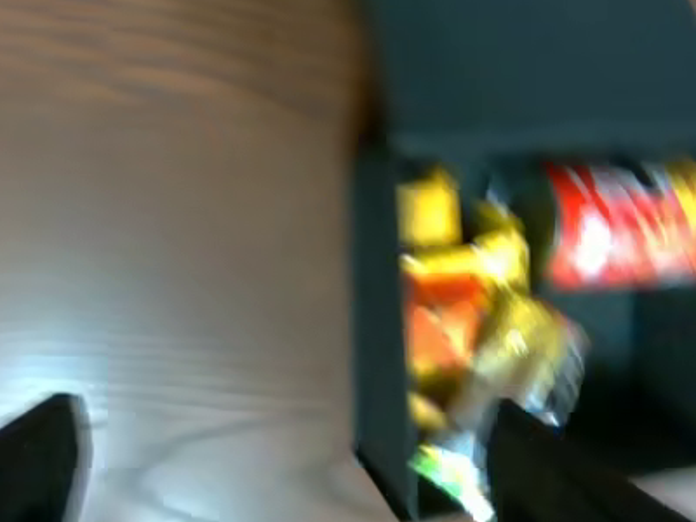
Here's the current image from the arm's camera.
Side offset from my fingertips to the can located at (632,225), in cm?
18.6 centimeters to the right
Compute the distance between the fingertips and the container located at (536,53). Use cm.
26.0 centimeters
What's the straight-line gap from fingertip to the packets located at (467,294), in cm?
23.5 centimeters
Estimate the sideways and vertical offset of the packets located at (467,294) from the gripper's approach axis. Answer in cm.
10.3 centimeters to the right and 9.7 centimeters down
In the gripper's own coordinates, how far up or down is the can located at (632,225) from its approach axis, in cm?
5.8 centimeters down
